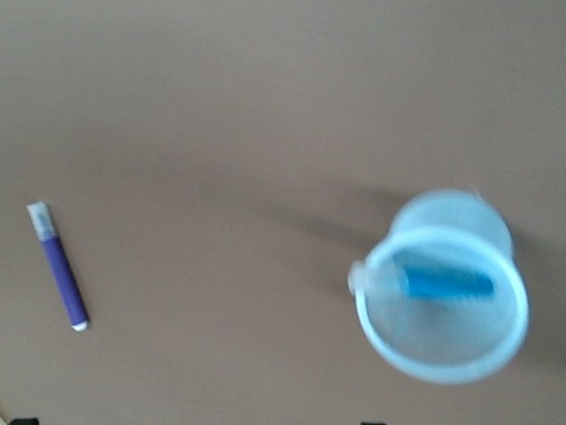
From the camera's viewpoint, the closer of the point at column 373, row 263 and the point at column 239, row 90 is the point at column 373, row 263.
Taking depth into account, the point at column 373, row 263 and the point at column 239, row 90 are 18 centimeters apart.
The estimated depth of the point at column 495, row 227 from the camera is 34 centimeters.
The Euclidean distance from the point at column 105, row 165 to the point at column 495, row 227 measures 32 centimeters.
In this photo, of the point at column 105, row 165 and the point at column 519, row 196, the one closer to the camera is the point at column 519, row 196.
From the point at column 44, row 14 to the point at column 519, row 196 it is 40 centimeters.
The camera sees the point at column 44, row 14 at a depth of 45 centimeters.
